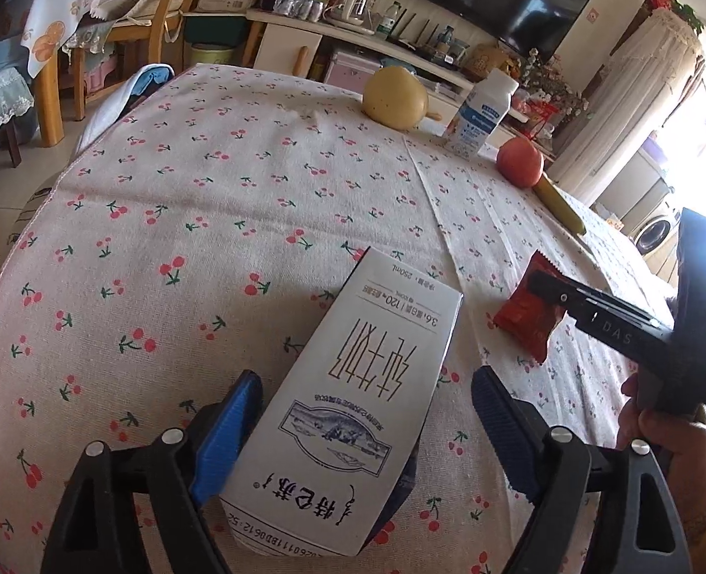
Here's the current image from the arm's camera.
Pixel column 604, row 382 appears at a camera distance of 21.3 cm.
The distance from the camera to the milk carton at column 350, row 414 comes out to 9.6 cm.
The desk at column 195, row 204 appears at a camera distance of 16.6 cm.
Relative to the camera, pixel column 248, row 168 sits at a depth of 20.4 cm.
